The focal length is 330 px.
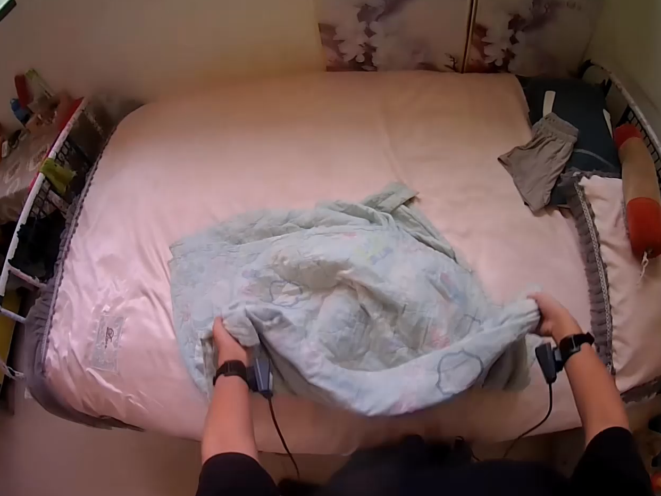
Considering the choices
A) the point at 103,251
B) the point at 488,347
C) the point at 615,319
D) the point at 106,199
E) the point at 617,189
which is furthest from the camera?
the point at 106,199

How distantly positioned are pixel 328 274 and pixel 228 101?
945 mm

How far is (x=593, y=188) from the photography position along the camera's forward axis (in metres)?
0.735

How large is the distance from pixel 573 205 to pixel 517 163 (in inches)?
10.07

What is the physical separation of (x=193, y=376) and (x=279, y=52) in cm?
124.1

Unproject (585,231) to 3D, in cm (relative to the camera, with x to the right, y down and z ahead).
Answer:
(75.8, -5.2, 76.0)

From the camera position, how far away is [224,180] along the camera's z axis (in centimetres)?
108.2

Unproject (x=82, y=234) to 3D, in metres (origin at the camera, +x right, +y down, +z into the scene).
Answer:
(-0.995, -0.056, 1.033)

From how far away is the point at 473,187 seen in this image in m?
0.974

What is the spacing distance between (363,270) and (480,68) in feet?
3.706

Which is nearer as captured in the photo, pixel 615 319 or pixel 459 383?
pixel 459 383

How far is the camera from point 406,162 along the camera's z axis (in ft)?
3.421

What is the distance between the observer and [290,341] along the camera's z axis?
0.675m

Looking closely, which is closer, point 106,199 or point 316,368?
point 316,368

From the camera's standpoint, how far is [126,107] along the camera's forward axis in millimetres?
1323

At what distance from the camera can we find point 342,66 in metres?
1.252

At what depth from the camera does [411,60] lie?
117.5cm

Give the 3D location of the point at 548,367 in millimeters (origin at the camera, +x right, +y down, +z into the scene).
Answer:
(371, 204, 441)

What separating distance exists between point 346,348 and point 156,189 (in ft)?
2.935

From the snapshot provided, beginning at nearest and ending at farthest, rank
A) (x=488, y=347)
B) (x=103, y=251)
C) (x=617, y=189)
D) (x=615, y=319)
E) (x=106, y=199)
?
(x=488, y=347) → (x=615, y=319) → (x=617, y=189) → (x=103, y=251) → (x=106, y=199)

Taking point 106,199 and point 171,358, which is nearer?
point 171,358

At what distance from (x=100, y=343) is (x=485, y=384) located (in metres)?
1.102

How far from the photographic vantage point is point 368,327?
770 millimetres
